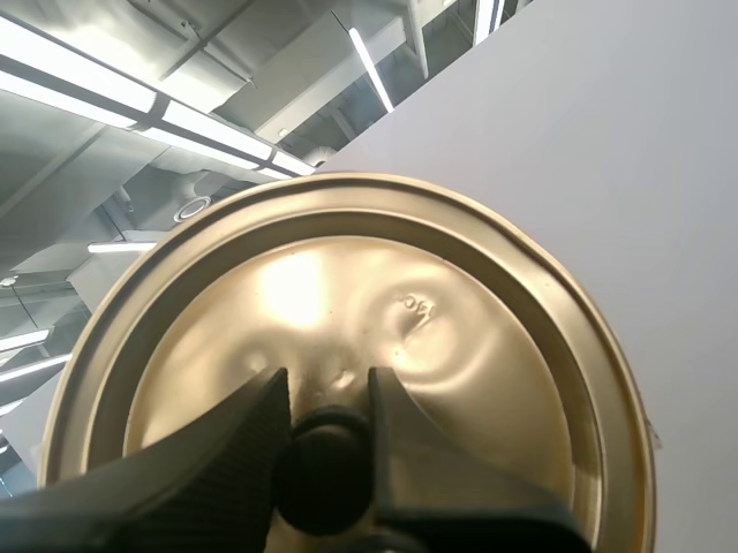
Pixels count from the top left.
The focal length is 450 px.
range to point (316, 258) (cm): 14.4
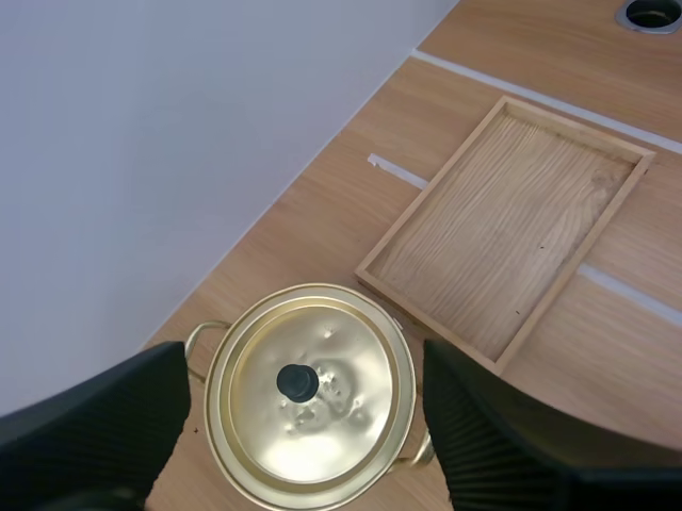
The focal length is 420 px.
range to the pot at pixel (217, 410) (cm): 32.9
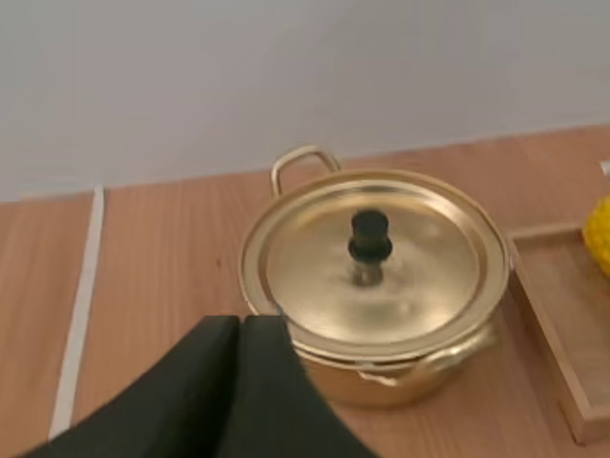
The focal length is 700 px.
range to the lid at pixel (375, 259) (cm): 43.4
